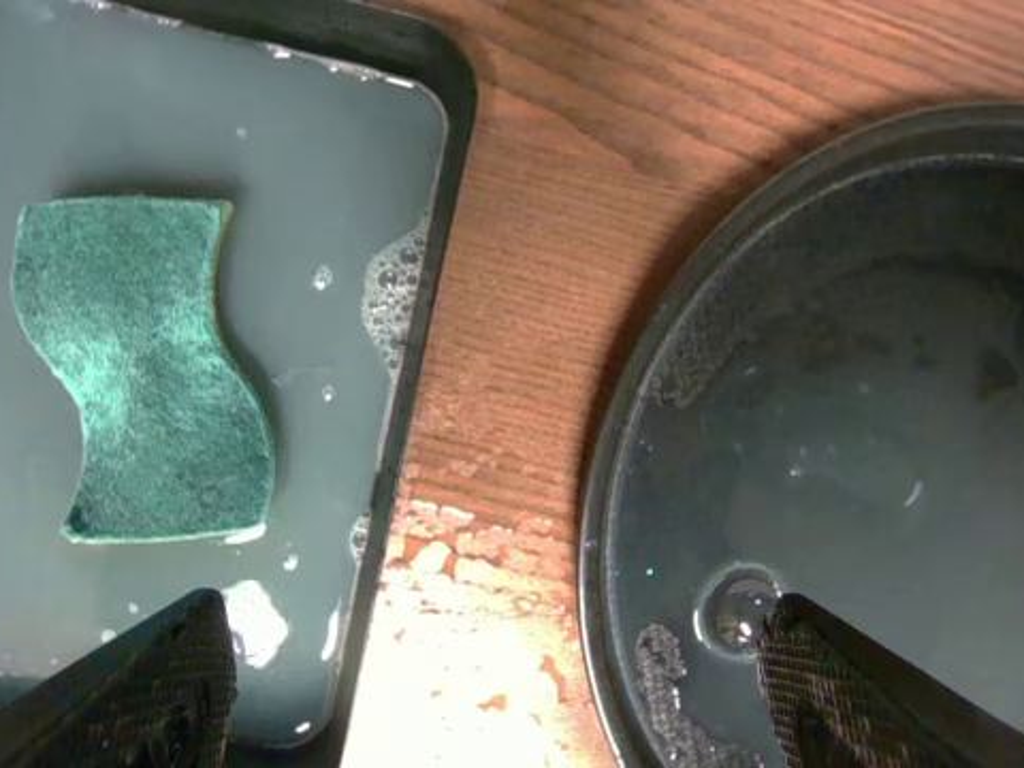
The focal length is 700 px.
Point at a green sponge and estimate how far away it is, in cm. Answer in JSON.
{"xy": [141, 368], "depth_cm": 22.3}
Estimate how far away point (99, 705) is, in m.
0.065
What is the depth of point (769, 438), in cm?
28.4
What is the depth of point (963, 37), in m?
0.292
